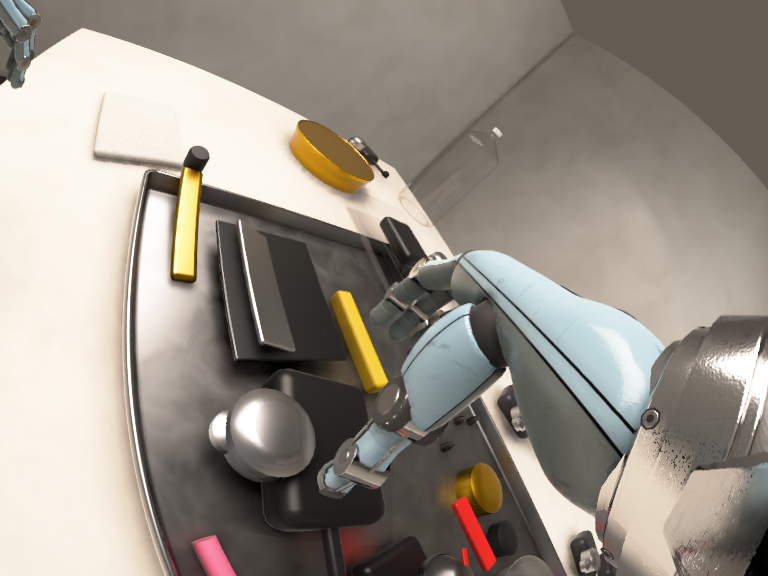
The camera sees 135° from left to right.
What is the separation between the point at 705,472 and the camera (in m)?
0.019

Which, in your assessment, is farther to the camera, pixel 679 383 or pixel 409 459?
pixel 409 459

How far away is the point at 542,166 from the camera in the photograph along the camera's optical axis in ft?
7.161

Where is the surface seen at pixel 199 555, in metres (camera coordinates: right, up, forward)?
(-0.139, -0.201, 0.159)

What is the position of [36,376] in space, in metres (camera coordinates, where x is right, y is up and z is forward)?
(-0.291, -0.074, 0.154)

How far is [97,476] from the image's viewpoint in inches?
6.10

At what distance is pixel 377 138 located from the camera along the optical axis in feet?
8.007

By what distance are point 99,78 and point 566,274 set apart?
2.466 metres

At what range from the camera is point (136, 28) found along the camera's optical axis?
3.311 feet

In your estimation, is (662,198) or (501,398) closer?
(501,398)

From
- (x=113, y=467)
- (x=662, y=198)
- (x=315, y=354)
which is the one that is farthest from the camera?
(x=662, y=198)

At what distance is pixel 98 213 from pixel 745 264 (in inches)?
108.05

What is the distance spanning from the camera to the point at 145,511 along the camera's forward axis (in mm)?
156

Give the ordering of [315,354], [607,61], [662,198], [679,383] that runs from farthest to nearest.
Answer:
1. [607,61]
2. [662,198]
3. [315,354]
4. [679,383]

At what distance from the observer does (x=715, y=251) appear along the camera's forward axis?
1294 mm

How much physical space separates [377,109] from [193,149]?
217.7cm

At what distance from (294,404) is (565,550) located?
72.5 centimetres

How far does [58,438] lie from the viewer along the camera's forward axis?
0.146 m

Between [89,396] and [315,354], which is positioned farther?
[315,354]

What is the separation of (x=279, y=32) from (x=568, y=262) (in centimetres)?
237.8

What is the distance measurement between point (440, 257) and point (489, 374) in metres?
0.730

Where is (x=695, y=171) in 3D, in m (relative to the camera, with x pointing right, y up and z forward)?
(2.098, 0.785, 1.386)

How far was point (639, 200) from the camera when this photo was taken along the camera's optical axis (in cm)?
167.9
